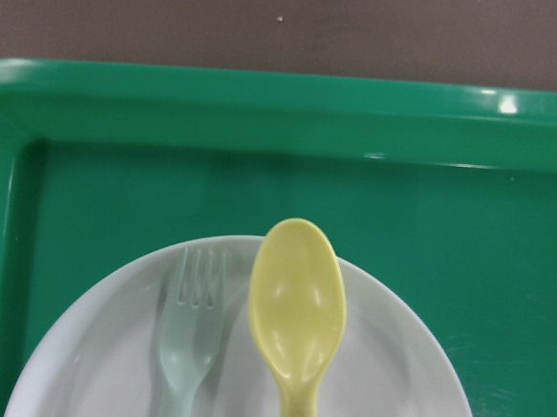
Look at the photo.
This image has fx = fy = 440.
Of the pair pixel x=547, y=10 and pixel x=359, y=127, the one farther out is pixel x=547, y=10.
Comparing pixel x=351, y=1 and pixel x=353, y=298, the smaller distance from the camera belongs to pixel x=353, y=298.
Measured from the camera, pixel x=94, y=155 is 7.9 inches away.
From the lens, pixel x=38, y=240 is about 7.7 inches away.
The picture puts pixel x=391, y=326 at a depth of 7.3 inches.
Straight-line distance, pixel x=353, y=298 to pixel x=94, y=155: 5.2 inches.
